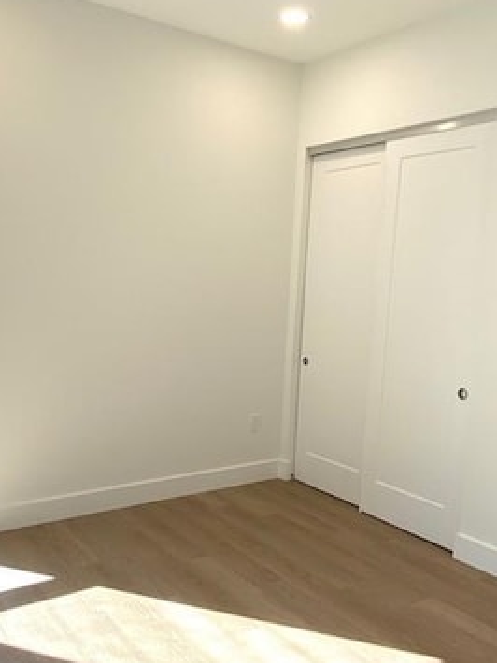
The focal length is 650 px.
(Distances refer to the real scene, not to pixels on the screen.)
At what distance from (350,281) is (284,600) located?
6.63 ft

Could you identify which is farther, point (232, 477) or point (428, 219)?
point (232, 477)

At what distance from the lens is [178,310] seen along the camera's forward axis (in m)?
3.92

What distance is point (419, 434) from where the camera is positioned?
3.62 m

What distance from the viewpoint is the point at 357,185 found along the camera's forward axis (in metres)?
4.05

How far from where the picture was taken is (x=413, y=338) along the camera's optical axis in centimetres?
367

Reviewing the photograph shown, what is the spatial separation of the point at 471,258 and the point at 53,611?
259cm

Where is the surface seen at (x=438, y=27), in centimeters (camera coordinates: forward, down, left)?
(346, -158, -98)

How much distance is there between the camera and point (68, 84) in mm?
3404

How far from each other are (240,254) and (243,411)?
1.04 metres

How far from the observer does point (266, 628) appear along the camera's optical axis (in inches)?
102

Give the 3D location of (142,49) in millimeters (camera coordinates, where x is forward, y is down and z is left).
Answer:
(3648, -1564, 594)

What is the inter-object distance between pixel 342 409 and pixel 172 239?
151 centimetres

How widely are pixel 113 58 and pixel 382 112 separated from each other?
1.53 m

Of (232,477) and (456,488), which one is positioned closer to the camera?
(456,488)

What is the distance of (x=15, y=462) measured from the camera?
3.38 metres

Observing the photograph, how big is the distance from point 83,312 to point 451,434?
2.09 metres

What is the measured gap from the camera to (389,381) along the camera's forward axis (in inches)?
149

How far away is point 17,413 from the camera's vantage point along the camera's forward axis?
3.38 meters

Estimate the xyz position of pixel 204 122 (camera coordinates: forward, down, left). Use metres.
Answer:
(3.91, -1.24, 0.27)
